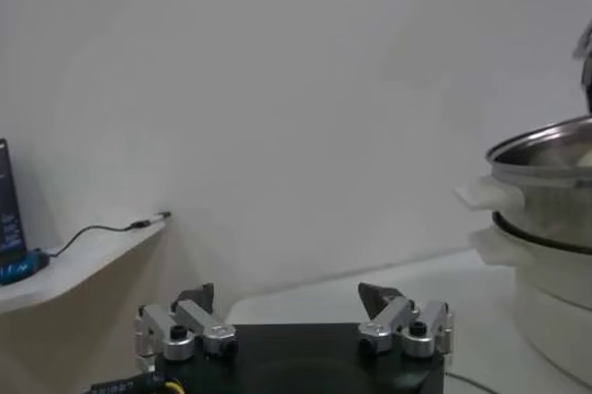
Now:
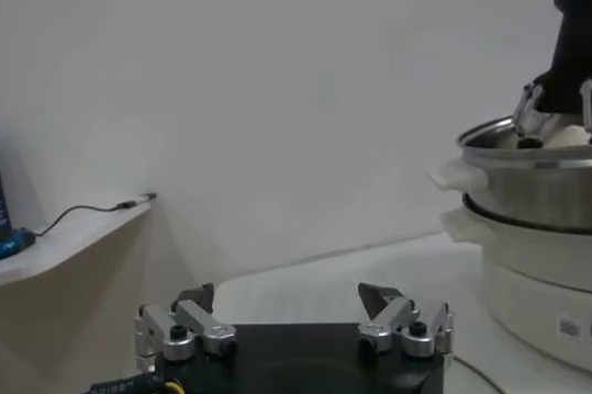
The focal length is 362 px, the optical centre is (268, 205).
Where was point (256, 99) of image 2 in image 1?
[271, 115]
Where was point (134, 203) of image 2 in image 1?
[148, 222]
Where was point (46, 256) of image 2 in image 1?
[60, 278]
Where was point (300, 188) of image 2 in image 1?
[317, 205]
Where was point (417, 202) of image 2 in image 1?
[440, 219]
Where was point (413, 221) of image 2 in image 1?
[435, 238]
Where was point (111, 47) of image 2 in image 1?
[126, 67]
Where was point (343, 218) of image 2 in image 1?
[362, 236]
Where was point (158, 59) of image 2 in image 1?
[173, 78]
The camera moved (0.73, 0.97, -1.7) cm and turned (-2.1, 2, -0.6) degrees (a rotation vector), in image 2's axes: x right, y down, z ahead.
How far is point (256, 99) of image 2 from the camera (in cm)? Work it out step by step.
Match in image 1: (271, 115)
Lens distortion: small
With the camera's turn undone = (271, 115) rotated by (2.1, -2, 0.6) degrees = (259, 101)
Parallax in x = 259 - 256 = 3 px, too small to triangulate
Depth by eye ≈ 70.6 cm
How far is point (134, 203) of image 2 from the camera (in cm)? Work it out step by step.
Match in image 1: (148, 222)
Lens distortion: small
With the camera's turn undone = (148, 222) rotated by (2.1, -2, 0.6) degrees = (134, 208)
Parallax in y = 208 - 203 = 5 px, too small to triangulate
Depth by eye ≈ 72.6 cm
